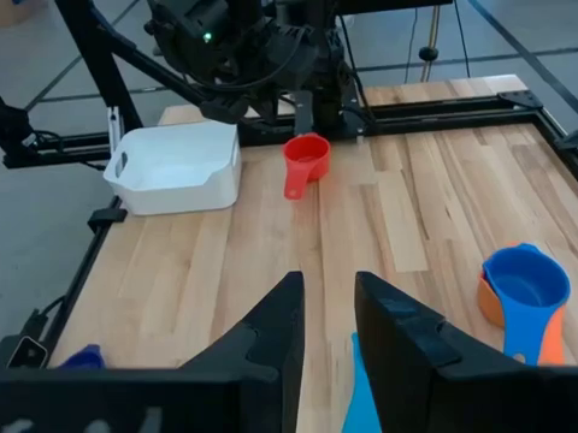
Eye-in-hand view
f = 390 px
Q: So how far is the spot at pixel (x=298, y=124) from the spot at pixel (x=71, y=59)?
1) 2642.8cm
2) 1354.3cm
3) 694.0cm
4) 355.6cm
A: 4
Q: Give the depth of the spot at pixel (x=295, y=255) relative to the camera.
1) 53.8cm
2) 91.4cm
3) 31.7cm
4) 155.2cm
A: 1
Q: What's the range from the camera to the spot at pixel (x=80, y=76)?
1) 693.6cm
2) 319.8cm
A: 2
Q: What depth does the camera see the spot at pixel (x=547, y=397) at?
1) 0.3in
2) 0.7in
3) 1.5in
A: 3
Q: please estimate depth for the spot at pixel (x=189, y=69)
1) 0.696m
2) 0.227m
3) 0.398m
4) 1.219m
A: 3
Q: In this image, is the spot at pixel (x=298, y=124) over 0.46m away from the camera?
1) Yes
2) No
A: 1
